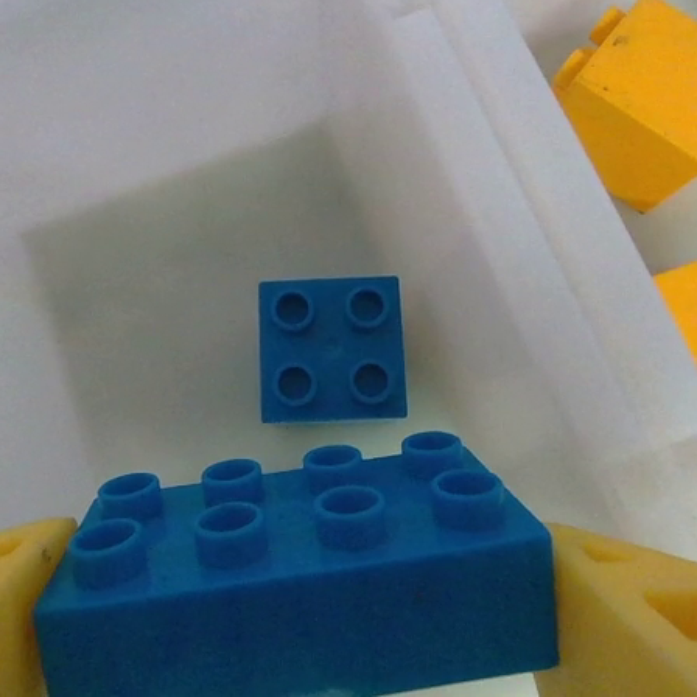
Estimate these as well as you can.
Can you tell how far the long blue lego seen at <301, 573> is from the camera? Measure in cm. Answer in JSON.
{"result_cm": 7.3}
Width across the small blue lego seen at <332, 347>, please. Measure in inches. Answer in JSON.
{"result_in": 1.2}
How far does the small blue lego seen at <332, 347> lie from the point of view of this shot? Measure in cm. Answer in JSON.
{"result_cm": 13.3}
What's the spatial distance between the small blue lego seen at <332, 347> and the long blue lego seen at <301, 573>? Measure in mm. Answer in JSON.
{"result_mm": 66}
